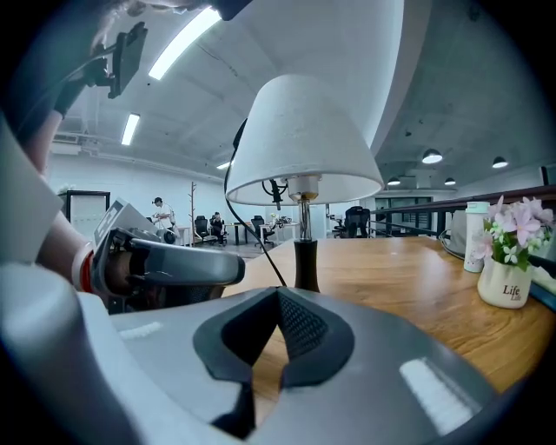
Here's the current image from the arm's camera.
Which one is less deep in the scene, the spot at 196,119 or the spot at 308,286? spot at 308,286
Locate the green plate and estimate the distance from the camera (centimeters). Not in this picture.
Give a pixel on a lamp stem, and its distance along the optical axis in centimeters. 306,265, 18cm
